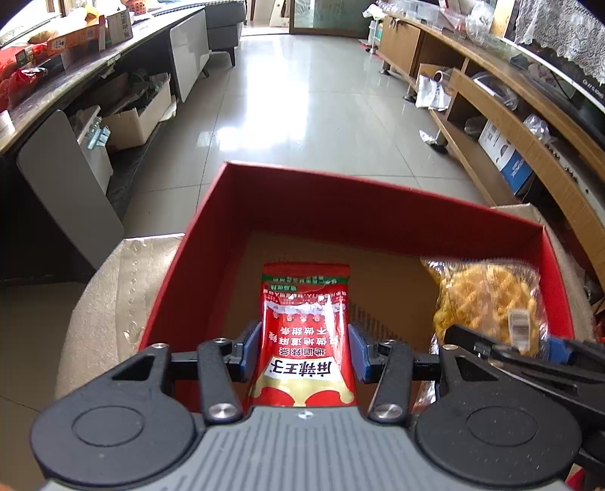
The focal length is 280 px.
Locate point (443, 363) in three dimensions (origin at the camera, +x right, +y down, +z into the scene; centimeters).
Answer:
(4.6, 3.4, 8.2)

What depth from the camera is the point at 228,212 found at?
0.20m

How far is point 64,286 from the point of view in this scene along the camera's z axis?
0.36 m

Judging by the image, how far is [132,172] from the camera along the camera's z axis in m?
0.49

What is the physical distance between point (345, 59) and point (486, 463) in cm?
178.5

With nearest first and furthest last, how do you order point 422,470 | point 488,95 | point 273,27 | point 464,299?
point 422,470 < point 464,299 < point 488,95 < point 273,27

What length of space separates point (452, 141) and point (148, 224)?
0.80 meters

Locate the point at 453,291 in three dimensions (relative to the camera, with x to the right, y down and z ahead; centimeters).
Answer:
(8.7, 1.7, 15.0)

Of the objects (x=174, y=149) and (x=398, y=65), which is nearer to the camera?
(x=174, y=149)

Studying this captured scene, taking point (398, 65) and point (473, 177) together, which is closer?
point (473, 177)

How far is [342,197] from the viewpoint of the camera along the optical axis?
193 millimetres

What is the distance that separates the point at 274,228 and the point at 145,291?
11.9cm

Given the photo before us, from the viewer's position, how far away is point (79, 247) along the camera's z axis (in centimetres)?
29.0

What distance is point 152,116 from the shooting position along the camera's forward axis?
0.56m

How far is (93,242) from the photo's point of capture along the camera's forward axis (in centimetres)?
32.7

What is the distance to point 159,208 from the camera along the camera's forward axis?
1.962 ft

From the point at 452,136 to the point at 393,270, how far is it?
652 mm

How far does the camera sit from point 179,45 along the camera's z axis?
2.003 ft

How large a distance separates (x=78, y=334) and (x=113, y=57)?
452 millimetres

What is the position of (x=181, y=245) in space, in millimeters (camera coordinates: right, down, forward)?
(-71, -10, 150)

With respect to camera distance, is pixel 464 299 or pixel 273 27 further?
pixel 273 27

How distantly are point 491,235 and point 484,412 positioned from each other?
19.2 centimetres

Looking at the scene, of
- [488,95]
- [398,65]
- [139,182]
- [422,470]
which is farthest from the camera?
[398,65]
